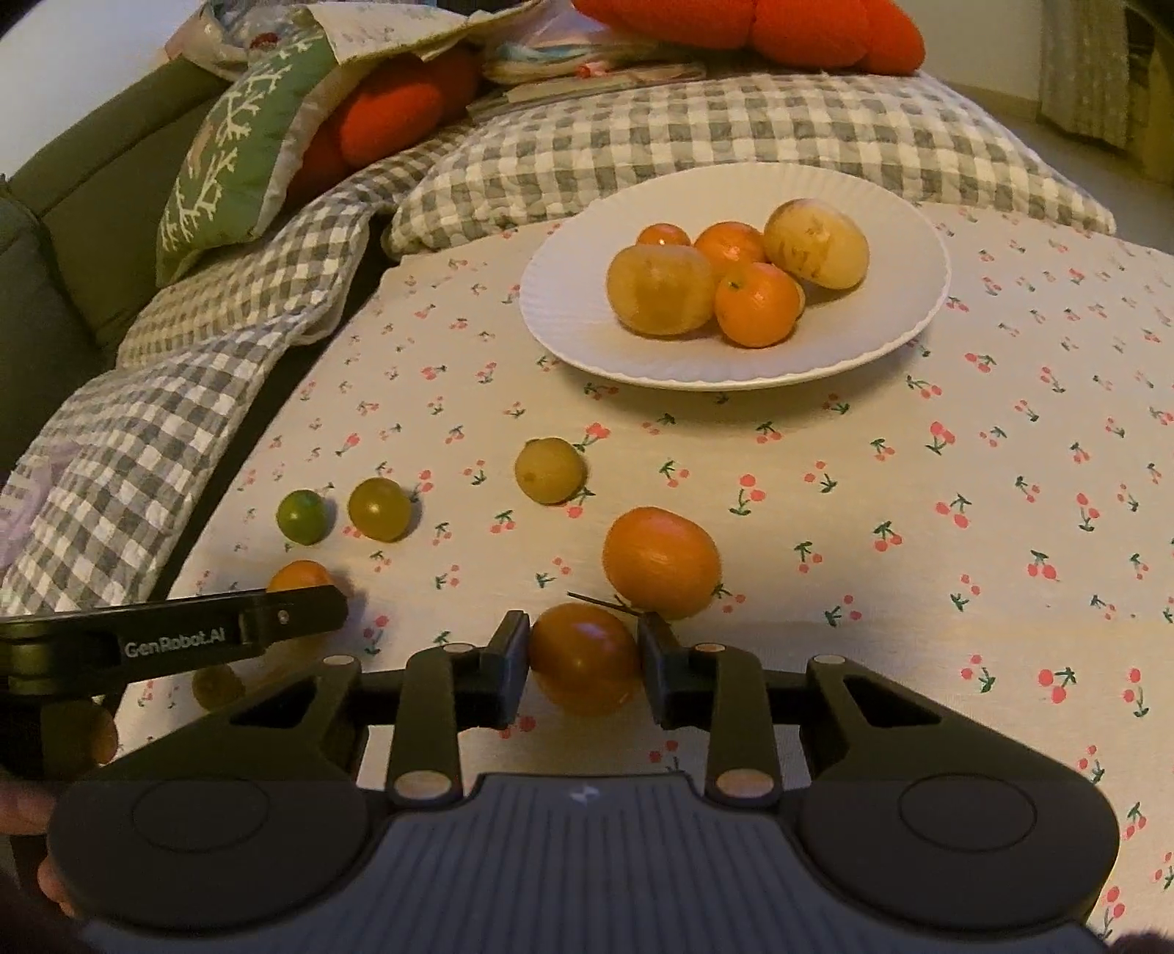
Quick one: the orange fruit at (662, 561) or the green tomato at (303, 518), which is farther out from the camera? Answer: The green tomato.
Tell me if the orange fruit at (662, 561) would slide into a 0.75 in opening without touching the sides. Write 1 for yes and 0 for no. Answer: 0
